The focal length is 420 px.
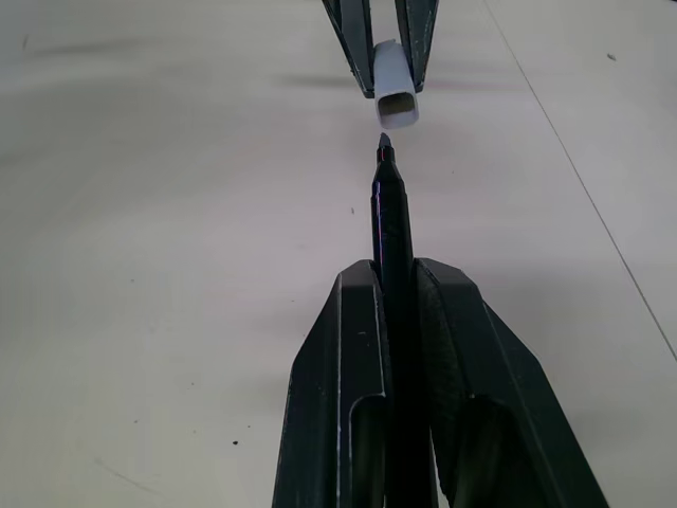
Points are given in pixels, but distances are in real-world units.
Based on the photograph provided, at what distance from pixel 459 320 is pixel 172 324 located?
144 millimetres

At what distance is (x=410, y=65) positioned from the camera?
0.417 ft

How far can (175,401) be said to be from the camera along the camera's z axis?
164 mm

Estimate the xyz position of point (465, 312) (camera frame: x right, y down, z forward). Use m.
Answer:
(0.022, 0.010, 0.068)

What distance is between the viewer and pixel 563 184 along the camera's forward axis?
24.6 centimetres

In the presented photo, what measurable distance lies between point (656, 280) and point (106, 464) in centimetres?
27.3

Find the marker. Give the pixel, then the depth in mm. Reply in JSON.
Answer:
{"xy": [394, 228], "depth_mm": 96}

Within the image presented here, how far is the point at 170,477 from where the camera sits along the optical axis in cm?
15.1

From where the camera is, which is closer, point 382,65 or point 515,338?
point 515,338

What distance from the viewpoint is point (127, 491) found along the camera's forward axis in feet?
0.48

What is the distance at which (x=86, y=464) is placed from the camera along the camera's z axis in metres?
0.15

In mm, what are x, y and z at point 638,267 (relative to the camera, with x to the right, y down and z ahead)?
(166, 7, 224)

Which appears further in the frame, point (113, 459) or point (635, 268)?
point (635, 268)

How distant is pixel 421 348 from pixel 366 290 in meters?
0.02

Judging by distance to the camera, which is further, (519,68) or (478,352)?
(519,68)

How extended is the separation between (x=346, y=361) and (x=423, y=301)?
0.085 ft

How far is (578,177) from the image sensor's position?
254 millimetres

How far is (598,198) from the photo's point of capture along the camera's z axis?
0.807 feet
